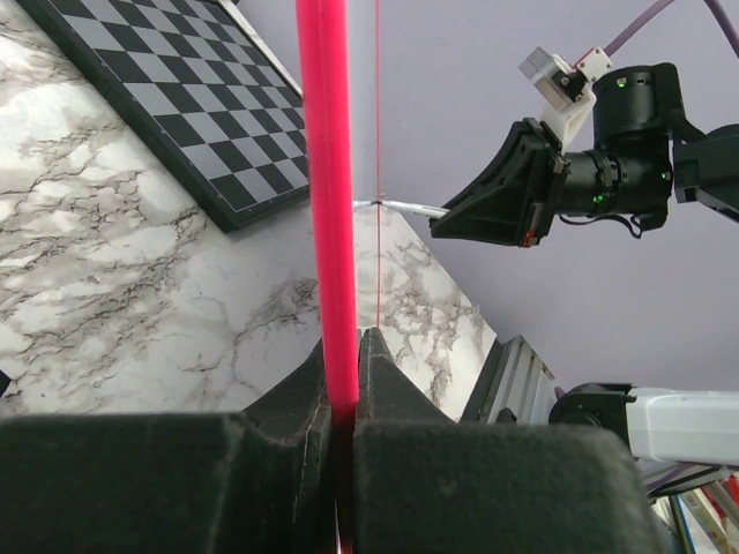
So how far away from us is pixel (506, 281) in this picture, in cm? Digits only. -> 72.7
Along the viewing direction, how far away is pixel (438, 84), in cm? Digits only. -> 68.1
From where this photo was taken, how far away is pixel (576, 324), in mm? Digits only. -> 704
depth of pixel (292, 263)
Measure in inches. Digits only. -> 17.0
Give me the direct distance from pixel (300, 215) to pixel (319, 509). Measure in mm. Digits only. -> 447
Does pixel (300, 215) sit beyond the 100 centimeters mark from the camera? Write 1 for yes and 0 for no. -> 0
